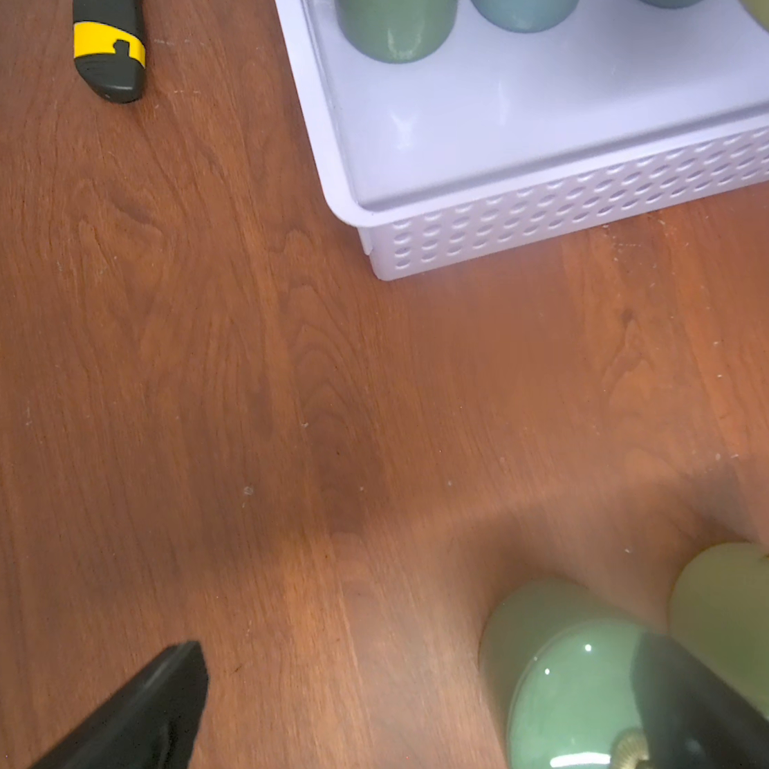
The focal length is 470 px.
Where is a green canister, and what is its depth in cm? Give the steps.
Position in the image: (394, 1)
Edges: (337, 14), (455, 14)
Apparent size = 455 - 337 = 118 px
True size: about 7.0 cm
Depth = focal length * true size / apparent size = 470 * 7.0 / 118 = 27.9 cm
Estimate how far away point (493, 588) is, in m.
0.250
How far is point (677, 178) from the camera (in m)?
0.241
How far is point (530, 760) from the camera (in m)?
0.158
